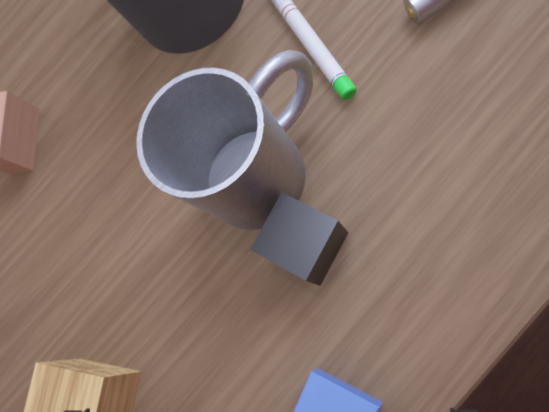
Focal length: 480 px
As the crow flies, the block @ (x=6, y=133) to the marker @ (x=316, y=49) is 22.6 centimeters.
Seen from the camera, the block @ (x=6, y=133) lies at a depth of 35.1 centimeters.
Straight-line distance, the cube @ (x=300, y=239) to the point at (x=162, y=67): 18.4 centimeters.
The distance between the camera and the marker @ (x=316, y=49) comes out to 31.0 centimeters.
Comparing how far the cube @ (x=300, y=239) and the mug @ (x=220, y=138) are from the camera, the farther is the mug.
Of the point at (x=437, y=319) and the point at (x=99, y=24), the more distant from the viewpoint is the point at (x=99, y=24).
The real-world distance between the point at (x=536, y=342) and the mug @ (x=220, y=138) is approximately 97.6 centimeters.
